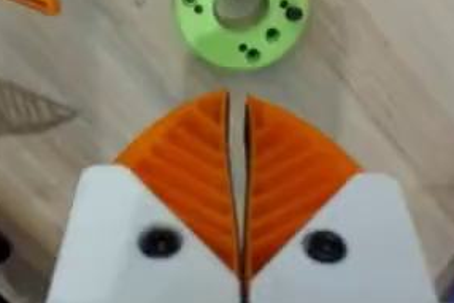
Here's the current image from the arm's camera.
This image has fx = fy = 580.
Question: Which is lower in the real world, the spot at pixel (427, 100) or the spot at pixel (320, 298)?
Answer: The spot at pixel (427, 100).

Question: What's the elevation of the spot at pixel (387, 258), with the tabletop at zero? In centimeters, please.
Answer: 32.1 cm.

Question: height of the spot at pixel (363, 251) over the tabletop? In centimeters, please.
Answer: 31.9 cm.

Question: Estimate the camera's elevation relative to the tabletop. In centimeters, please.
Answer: 40.1 cm.

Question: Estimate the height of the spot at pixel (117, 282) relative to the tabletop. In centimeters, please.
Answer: 32.4 cm.

